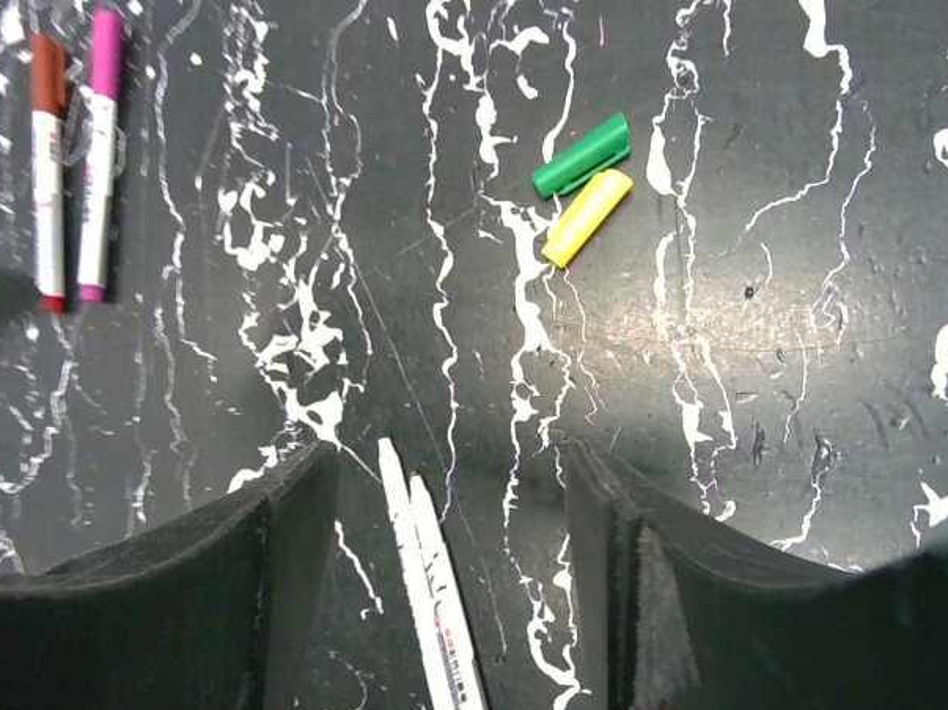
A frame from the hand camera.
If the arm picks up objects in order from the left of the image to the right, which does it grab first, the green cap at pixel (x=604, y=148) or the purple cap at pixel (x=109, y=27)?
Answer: The purple cap
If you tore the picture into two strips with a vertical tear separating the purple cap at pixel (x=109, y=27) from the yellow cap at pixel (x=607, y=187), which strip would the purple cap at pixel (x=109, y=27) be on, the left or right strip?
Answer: Left
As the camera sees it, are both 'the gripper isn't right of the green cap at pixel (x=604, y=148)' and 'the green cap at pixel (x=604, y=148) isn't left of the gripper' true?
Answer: Yes
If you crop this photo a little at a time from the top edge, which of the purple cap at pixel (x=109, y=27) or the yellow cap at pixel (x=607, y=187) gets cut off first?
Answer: The purple cap
